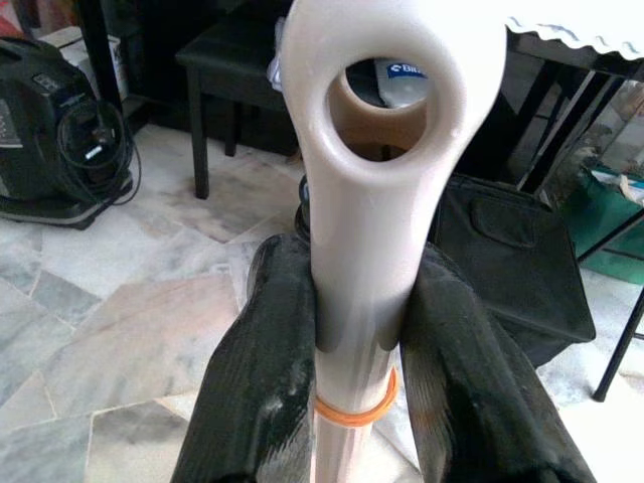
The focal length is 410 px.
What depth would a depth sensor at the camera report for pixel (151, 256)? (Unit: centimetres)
The image puts pixel (151, 256) at a depth of 108.0 cm.
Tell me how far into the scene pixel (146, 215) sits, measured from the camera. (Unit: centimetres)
The estimated depth of pixel (146, 215) from the camera is 117.3 cm.
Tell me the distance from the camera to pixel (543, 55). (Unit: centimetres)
Looking through the camera, pixel (543, 55) is about 88.7 cm away.
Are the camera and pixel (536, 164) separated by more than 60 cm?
yes
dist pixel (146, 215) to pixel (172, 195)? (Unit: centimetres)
A string stretched from pixel (146, 215) to pixel (172, 195) would measure 11.2 cm.
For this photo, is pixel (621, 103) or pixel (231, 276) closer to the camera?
In this photo, of pixel (621, 103) and pixel (231, 276), the one closer to the camera is pixel (231, 276).
